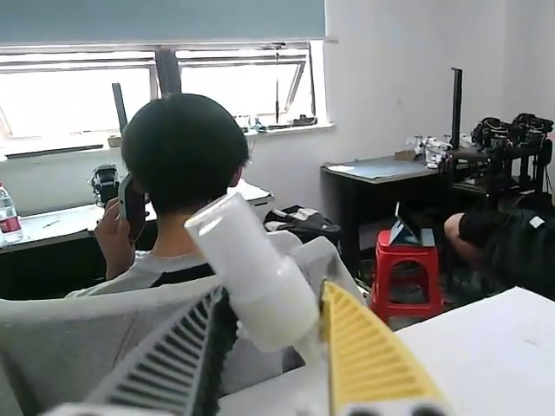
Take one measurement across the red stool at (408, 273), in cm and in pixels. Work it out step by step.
Actual span ≈ 26.4 cm
Edges: (375, 277), (438, 270)
Span in the image = √((438 - 375)² + (277 - 270)²) = 63 px
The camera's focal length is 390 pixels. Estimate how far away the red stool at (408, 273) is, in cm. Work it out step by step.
Depth = focal length × actual span / span in the image = 390 × 26.4 / 63 = 163.4 cm
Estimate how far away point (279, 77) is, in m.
2.299
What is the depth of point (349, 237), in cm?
237.8
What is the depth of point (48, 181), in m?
1.972
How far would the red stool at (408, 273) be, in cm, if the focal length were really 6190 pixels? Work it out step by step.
Depth = focal length × actual span / span in the image = 6190 × 26.4 / 63 = 2593.9 cm
